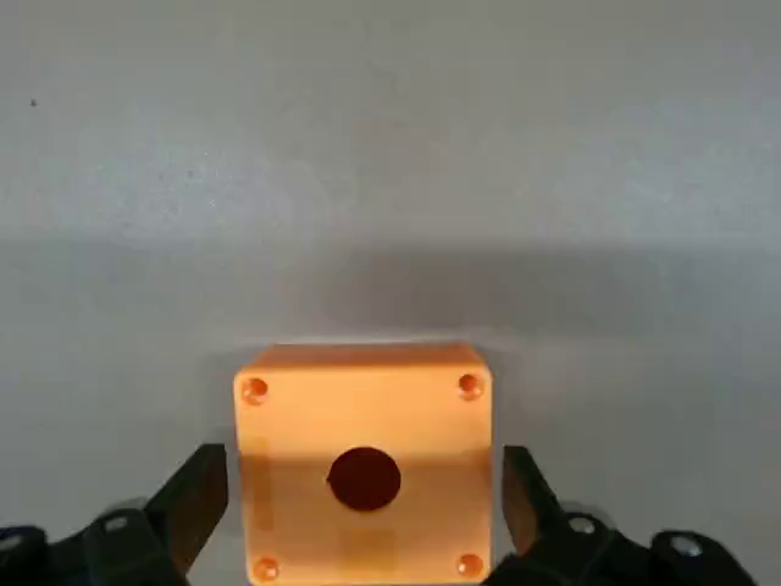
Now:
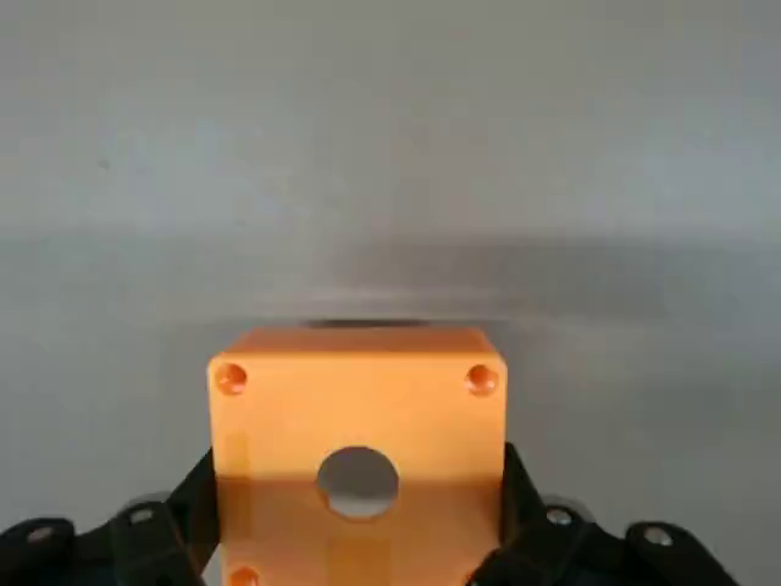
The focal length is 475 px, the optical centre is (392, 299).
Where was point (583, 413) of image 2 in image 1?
[567, 385]
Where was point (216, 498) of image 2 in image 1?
on the gripper
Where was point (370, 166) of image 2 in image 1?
[329, 104]
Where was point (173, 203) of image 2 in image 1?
[104, 144]
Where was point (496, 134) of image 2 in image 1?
[469, 70]
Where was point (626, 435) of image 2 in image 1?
[613, 409]
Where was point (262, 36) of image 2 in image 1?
out of view
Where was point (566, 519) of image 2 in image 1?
on the gripper
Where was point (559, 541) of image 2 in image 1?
on the gripper
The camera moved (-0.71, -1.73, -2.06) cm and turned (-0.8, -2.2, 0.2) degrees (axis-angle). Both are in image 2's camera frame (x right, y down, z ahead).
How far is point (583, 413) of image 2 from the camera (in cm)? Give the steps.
In image 1: (567, 385)
Lens distortion: small
Without the rotation = (567, 385) rotated by (0.8, 2.2, -0.2) degrees = (588, 379)
Shift in y = 379 − 413 = -34 px
Pixels from centre = 379 − 299 = 80 px
Depth = (focal length × move down − pixels from centre × move ahead) ÷ shift = (475 × (-1.73) − 80 × (-2.06)) ÷ (-34) = (-821.75 − (-164.8)) ÷ (-34) = -656.95 ÷ (-34) = 19.3 cm
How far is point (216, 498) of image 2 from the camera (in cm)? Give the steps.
In image 1: it moves with the camera, so can't triangulate
Depth ≈ 12.2 cm
